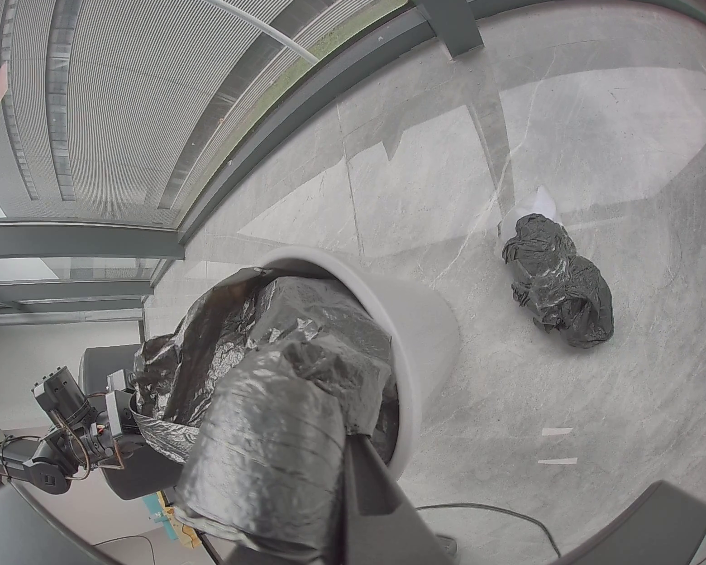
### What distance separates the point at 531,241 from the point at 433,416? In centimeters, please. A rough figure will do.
Around 29 cm

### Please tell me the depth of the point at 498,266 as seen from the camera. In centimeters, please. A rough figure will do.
Around 29 cm

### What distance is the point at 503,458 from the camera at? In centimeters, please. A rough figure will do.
Around 26 cm

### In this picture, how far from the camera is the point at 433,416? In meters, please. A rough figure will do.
Around 0.33 m

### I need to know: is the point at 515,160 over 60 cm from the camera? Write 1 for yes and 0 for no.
0

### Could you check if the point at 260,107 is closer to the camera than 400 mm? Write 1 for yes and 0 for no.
0

